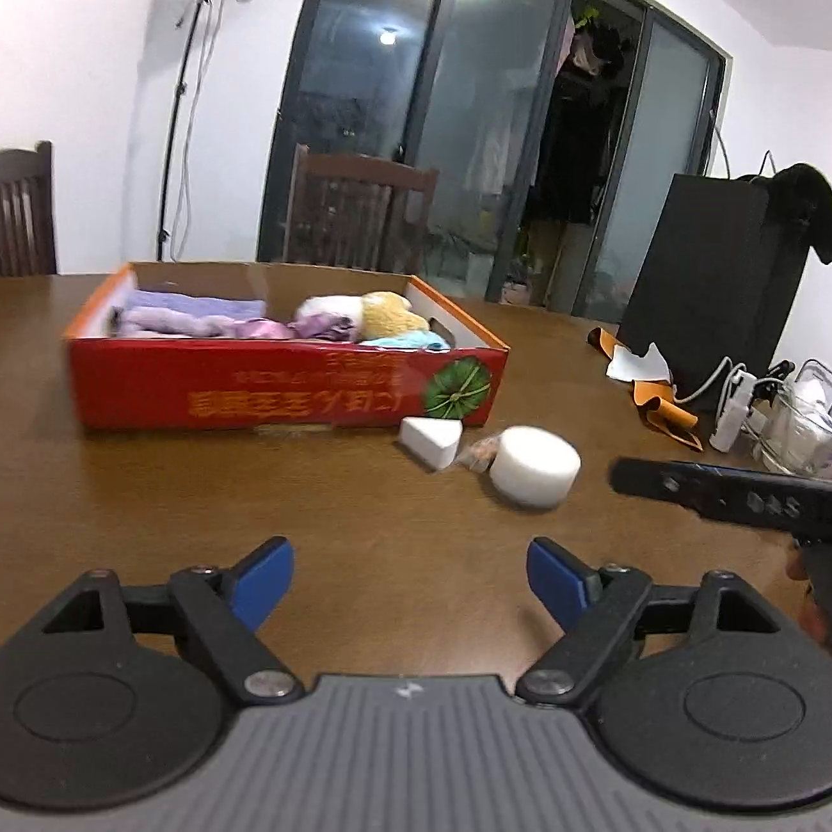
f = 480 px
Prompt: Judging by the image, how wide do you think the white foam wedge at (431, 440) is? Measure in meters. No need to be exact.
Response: About 0.04 m across.

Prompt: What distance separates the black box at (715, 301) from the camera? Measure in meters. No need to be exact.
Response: Somewhere near 0.53 m.

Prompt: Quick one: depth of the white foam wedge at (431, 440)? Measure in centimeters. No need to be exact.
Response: I'd say 33 cm.

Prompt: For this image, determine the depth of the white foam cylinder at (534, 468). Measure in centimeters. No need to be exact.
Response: 31 cm.

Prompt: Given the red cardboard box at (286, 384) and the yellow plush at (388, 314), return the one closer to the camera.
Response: It looks like the red cardboard box is nearer.

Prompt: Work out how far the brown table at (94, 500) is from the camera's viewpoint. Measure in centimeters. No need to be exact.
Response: Maybe 23 cm.

